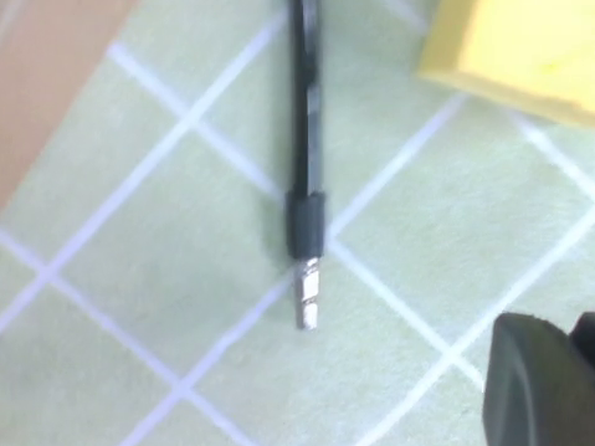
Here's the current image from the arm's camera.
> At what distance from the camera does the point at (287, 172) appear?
around 0.172 meters
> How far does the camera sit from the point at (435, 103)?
around 0.172 meters
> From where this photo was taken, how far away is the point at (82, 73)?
around 0.166 meters
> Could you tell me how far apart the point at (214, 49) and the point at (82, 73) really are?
around 0.030 meters
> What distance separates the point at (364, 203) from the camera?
around 0.174 meters
